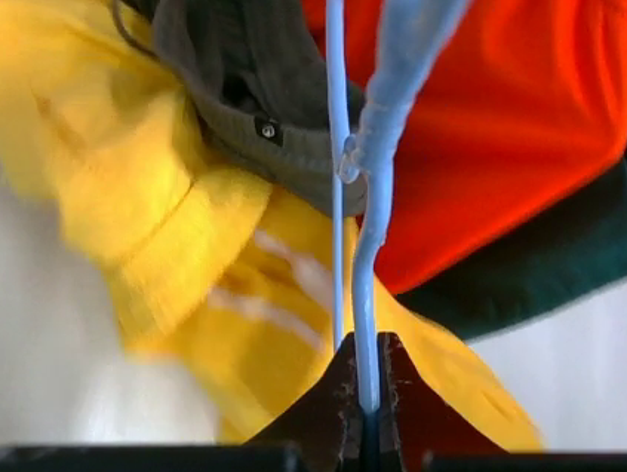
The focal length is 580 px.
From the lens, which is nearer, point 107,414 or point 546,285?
point 546,285

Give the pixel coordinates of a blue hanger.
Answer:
(371, 181)

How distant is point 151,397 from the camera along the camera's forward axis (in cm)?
48.7

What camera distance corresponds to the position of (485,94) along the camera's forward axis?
321 mm

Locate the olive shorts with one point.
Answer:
(226, 48)

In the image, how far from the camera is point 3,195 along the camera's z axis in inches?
19.13

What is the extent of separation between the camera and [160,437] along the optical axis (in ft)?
1.575

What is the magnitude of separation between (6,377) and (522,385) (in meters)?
0.530

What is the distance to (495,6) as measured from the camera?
0.308 metres

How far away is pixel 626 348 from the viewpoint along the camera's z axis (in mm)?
770

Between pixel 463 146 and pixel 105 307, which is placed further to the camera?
pixel 105 307

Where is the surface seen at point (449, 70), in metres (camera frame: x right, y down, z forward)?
(0.080, -0.097, 0.340)

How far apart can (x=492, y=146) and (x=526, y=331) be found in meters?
0.440

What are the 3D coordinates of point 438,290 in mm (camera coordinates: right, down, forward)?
(104, 46, 478)

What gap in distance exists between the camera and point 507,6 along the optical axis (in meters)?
0.304

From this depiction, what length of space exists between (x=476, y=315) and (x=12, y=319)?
1.152 feet

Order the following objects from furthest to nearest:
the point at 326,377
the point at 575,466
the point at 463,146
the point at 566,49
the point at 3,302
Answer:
the point at 3,302
the point at 463,146
the point at 566,49
the point at 326,377
the point at 575,466

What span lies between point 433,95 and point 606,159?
0.120 m

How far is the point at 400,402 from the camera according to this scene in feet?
0.304
